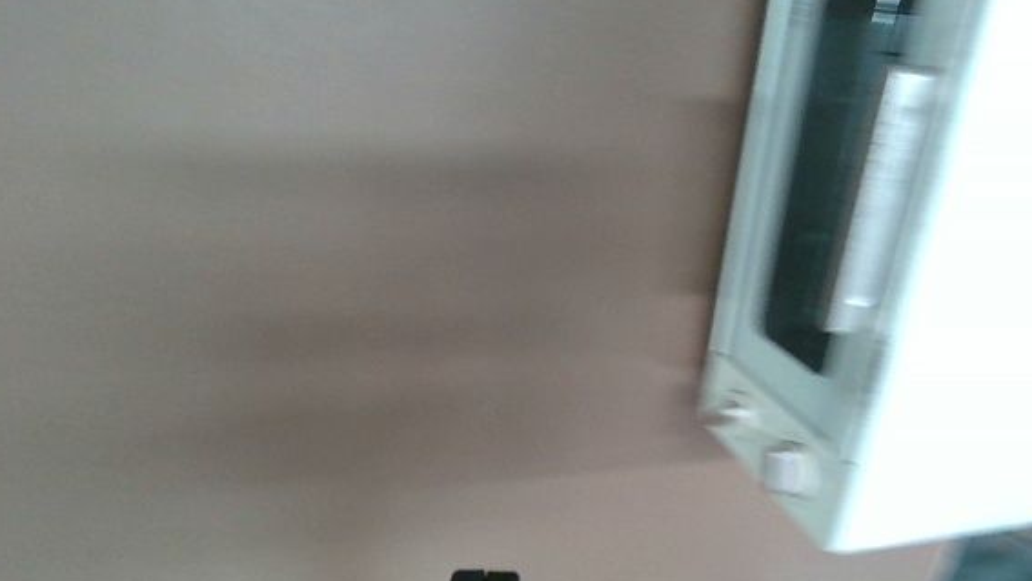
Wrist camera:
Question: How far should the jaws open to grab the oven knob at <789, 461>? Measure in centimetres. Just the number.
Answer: 3.8

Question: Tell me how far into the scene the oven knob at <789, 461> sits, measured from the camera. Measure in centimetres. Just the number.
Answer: 45.6

